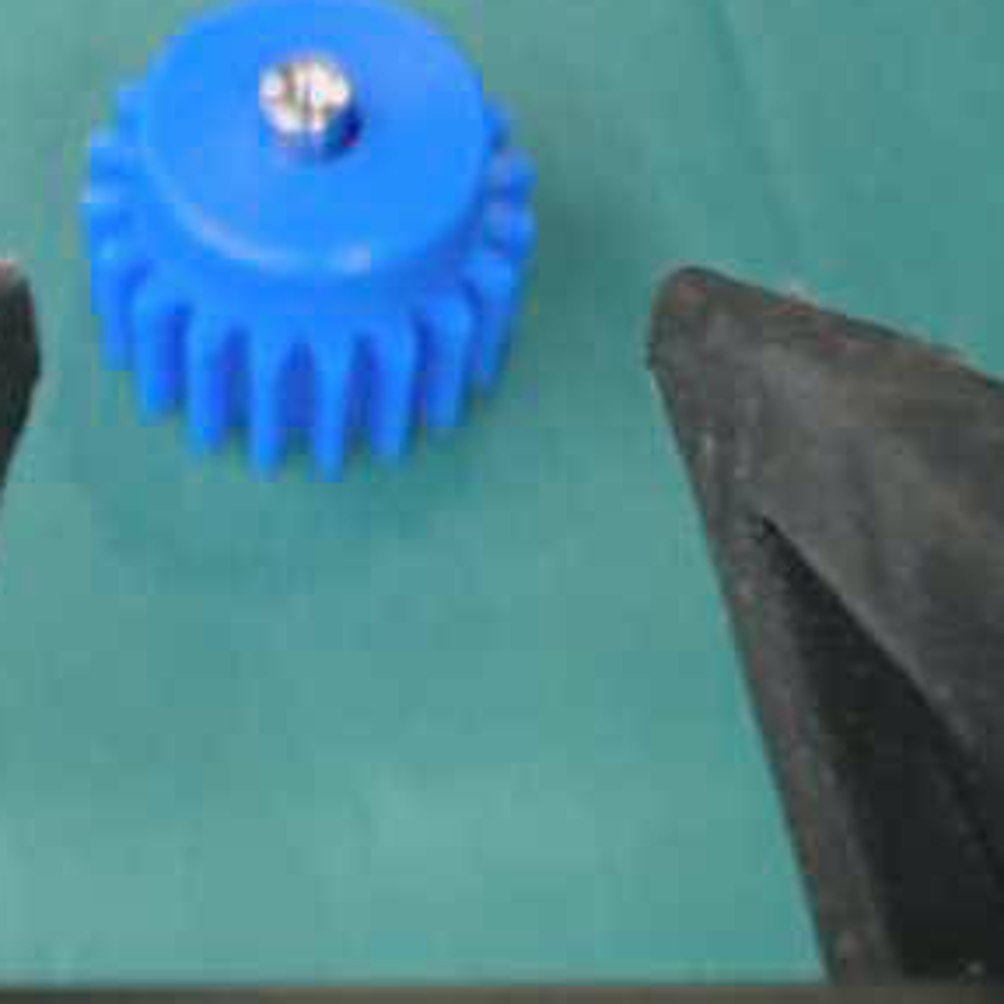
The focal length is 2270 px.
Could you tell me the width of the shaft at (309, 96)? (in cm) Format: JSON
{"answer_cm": 1.3}
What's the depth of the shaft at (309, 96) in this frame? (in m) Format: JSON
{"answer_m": 0.306}
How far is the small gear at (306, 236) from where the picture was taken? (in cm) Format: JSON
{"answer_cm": 30.1}
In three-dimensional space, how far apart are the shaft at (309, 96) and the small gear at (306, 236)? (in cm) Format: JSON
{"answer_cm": 1.9}
